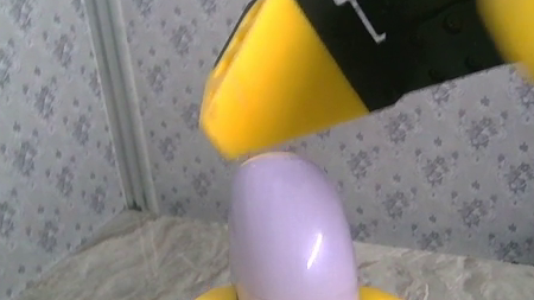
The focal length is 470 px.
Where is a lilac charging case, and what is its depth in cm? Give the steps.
Location: (292, 251)
Edge pixels: (237, 291), (356, 269)
Apparent span = √((356 − 237)² + (291 − 269)²) = 121 px
Real span ≈ 2.0 cm
Distance = focal length × real span / apparent span = 470 × 2.0 / 121 = 7.8 cm
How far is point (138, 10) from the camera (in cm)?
75.5
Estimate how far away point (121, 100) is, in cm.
80.8
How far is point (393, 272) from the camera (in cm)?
63.6
